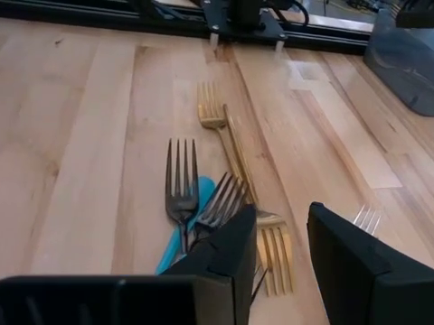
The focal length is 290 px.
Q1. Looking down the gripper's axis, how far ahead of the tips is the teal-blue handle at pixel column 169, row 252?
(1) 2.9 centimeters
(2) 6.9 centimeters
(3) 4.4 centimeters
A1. 2

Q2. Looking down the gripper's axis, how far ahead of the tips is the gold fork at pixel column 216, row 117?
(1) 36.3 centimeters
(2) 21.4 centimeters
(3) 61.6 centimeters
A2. 2

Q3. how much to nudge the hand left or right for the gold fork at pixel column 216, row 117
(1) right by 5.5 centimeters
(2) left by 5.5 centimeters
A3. 2

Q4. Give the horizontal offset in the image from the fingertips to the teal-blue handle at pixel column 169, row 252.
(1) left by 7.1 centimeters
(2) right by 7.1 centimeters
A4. 1

